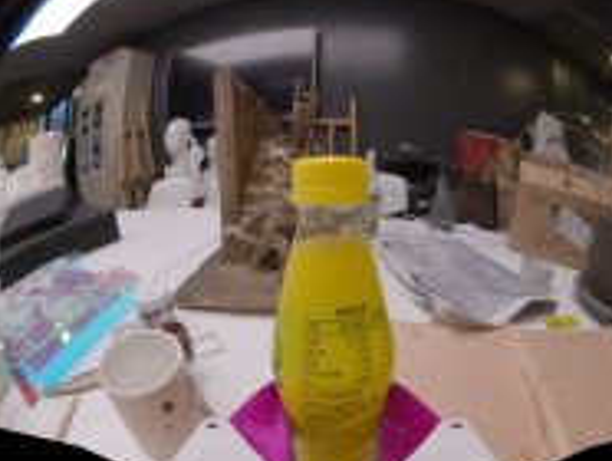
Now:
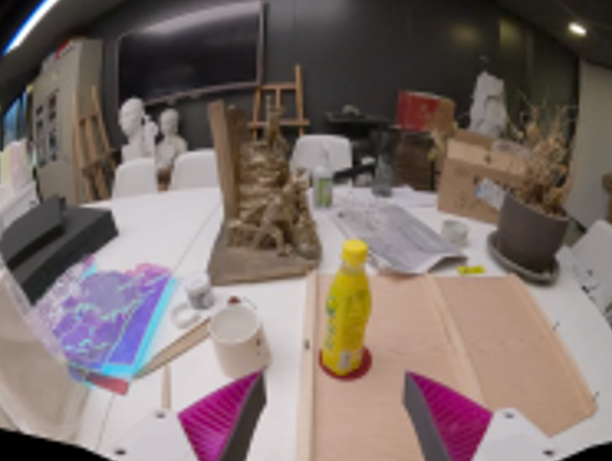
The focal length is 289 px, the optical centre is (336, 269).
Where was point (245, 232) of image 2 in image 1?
[243, 243]
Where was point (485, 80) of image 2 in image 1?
[544, 120]
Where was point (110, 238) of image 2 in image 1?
[110, 241]
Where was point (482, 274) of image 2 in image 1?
[575, 328]
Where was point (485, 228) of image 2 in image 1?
[567, 272]
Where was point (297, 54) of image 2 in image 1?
[352, 91]
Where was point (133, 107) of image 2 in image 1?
[179, 127]
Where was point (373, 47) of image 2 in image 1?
[430, 85]
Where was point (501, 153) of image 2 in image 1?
[580, 178]
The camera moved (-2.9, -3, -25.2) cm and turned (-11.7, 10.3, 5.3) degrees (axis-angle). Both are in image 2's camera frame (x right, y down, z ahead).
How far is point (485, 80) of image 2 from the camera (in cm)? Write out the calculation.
Same point in image 1: (544, 120)
Lens distortion: too large to triangulate
Depth by eye: about 176.1 cm
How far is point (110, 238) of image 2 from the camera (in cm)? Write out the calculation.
Same point in image 1: (110, 241)
Lens distortion: too large to triangulate
Depth by eye: about 77.0 cm
